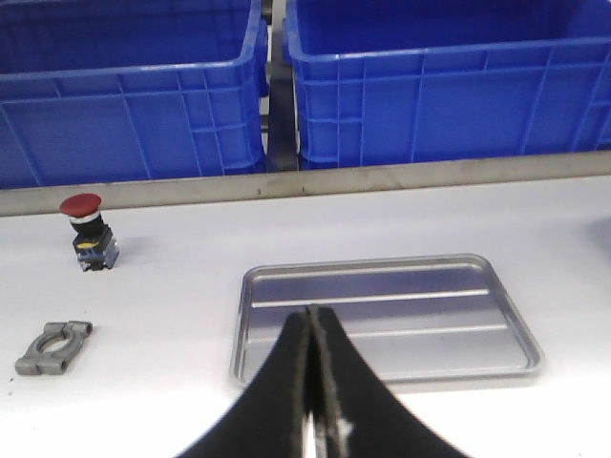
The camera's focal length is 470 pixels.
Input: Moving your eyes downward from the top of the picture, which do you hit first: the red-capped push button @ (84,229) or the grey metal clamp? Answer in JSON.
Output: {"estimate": "the red-capped push button"}
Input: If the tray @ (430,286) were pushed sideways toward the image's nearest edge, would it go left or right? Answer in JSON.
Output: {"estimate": "right"}
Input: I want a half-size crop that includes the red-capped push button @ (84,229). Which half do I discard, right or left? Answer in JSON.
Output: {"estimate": "right"}
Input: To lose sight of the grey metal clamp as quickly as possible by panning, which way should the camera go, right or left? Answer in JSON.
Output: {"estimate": "right"}
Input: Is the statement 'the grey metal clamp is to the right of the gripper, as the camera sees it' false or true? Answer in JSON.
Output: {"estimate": "false"}
